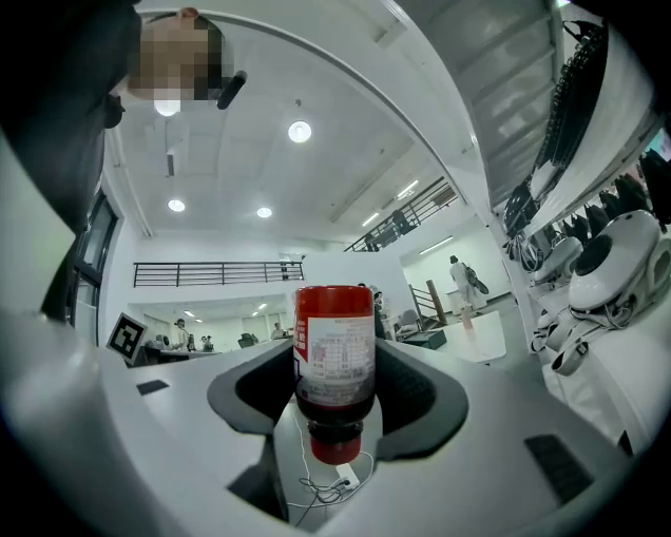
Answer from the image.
### Can you see the bottle? (Y/N)
Y.

